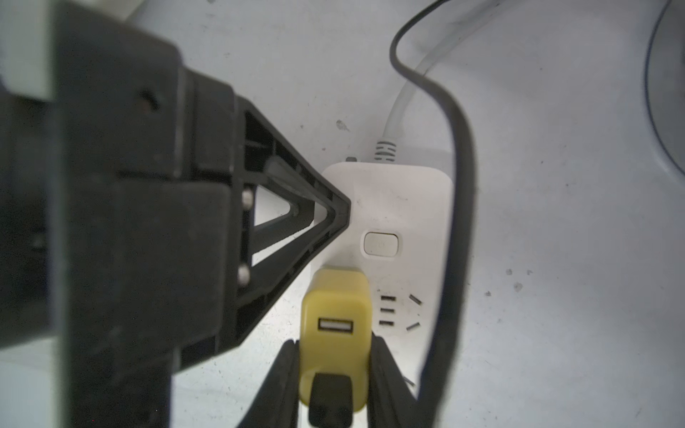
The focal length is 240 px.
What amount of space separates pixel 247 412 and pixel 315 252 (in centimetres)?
6.2

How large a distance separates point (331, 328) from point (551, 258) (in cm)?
15.3

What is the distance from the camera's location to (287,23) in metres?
0.153

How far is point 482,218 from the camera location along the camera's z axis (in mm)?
150

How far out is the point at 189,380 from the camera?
166 millimetres

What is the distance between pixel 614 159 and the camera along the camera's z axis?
14.4 centimetres

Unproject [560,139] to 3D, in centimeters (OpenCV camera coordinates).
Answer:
(13.7, -4.2, 14.6)

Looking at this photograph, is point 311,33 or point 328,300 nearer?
point 328,300

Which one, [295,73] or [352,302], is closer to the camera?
[352,302]

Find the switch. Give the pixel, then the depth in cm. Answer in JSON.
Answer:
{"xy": [380, 243], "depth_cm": 14.0}

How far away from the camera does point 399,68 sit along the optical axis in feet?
0.488

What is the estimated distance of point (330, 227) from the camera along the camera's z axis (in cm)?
12.1

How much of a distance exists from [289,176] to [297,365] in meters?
0.057

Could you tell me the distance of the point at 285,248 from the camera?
0.332 feet

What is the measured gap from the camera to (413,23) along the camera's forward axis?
0.484 ft

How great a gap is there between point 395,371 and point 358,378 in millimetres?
13

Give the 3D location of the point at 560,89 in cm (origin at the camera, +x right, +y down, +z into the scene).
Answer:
(13.6, -7.0, 14.5)
